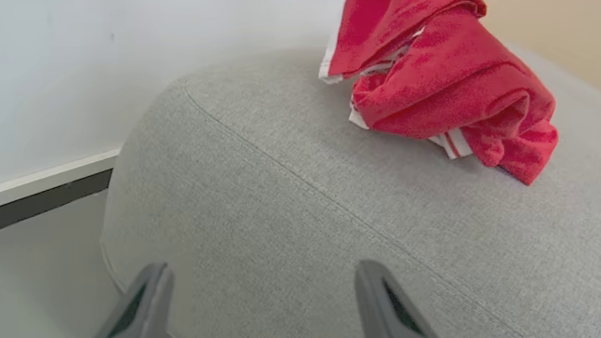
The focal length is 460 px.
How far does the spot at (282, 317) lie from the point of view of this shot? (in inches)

13.7

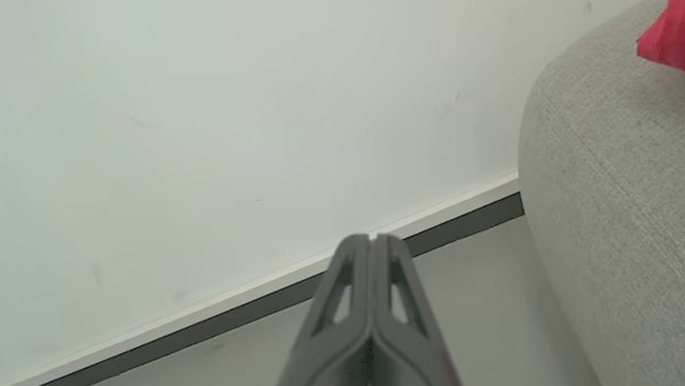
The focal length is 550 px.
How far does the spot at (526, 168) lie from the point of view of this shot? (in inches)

17.2

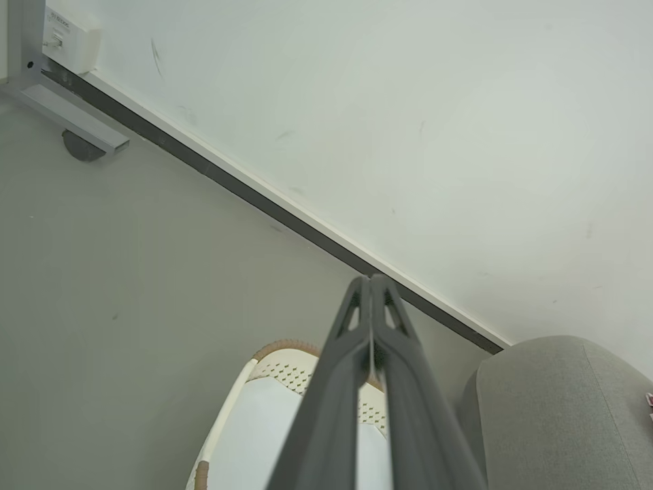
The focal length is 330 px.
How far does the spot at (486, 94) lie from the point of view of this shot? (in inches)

22.0

